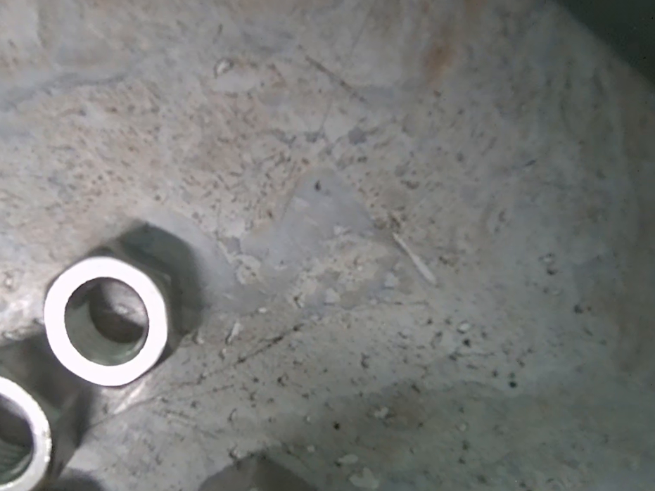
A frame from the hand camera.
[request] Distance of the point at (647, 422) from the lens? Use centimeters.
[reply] 10.1
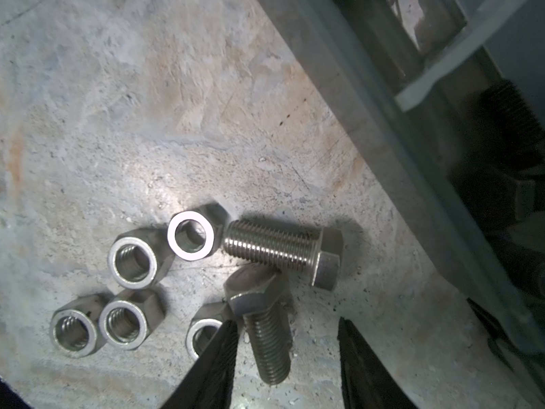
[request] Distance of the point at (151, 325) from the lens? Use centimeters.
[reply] 11.4
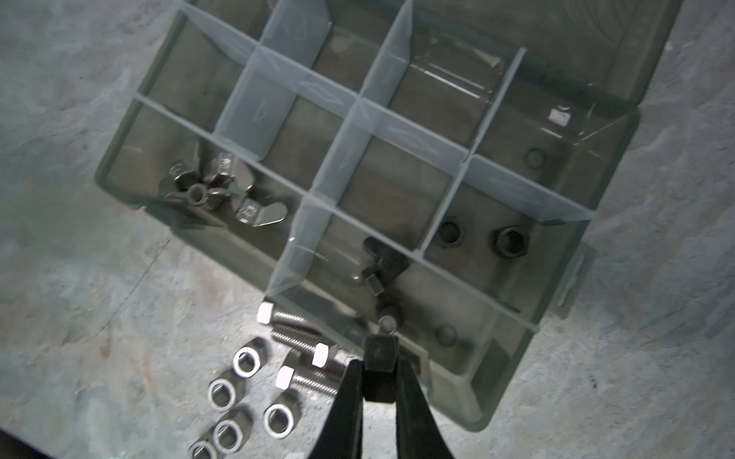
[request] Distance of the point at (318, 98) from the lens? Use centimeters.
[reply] 19.6
